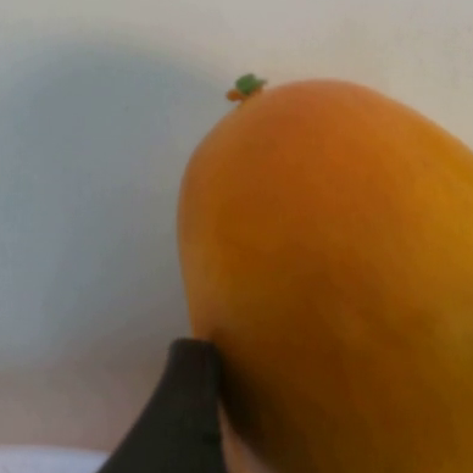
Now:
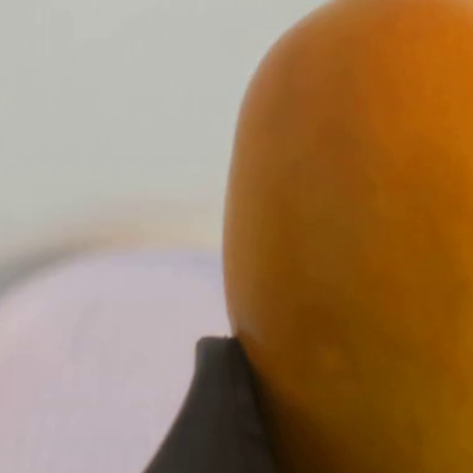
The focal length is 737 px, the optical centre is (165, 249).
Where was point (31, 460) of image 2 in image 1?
out of view
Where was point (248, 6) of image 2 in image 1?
[392, 49]
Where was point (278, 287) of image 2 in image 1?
moved
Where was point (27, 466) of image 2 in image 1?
out of view
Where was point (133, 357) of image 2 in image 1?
out of view
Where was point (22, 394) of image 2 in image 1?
out of view
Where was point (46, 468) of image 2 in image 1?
out of view
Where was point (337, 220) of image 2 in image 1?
moved
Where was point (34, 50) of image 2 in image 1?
out of view
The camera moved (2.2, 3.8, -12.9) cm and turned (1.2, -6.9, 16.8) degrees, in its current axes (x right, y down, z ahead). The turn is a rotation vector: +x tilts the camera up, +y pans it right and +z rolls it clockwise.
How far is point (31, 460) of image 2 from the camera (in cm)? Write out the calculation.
Match in image 1: out of view, so can't triangulate
Depth by eye ≈ 28.9 cm
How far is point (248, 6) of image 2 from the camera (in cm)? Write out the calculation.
Match in image 1: (392, 49)
Lens distortion: small
Without the rotation = (392, 49) rotated by (-1.2, 6.9, -16.8) degrees = (421, -14)
Shift in x = 421 - 248 = 173 px
Pixels from centre = 421 - 165 = 256 px
Depth = (focal length × move right - pixels from centre × move ahead) / shift = (737 × 2.2 - 256 × (-12.9)) / 173 = (1621.4 - (-3302.4)) / 173 = 4923.8 / 173 = 28.5 cm
